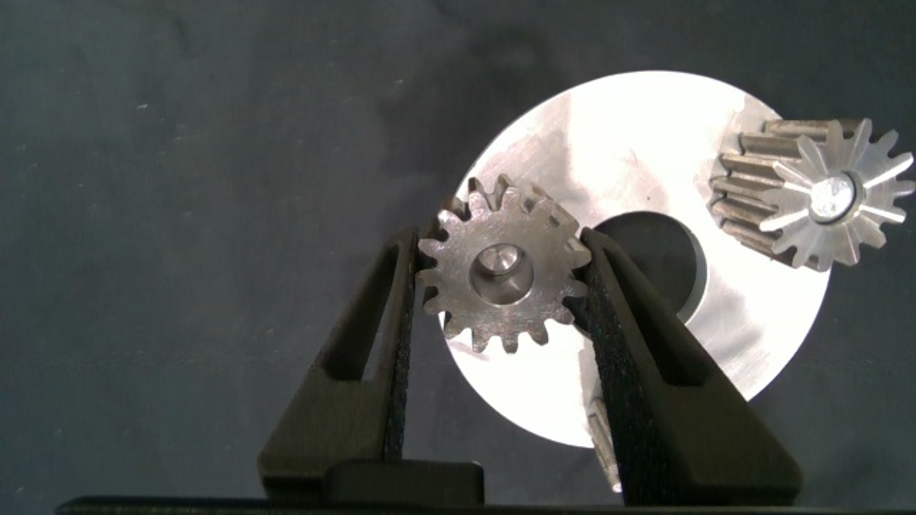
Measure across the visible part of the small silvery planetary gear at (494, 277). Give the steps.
Physical size ≈ 4.2 cm
Edge pixels: (445, 335), (557, 206)
Apparent size = sqrt((557 - 445)^2 + (335 - 206)^2) = 171 px
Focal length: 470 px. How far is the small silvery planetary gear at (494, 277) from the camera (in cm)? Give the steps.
Distance from the camera = focal length * physical size / apparent size = 470 * 4.2 / 171 = 11.5 cm
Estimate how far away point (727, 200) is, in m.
0.147
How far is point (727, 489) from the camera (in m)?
0.062
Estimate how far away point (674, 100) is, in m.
0.144
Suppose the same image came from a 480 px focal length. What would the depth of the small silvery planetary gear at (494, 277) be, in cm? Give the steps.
Distance from the camera = focal length * physical size / apparent size = 480 * 4.2 / 171 = 11.8 cm
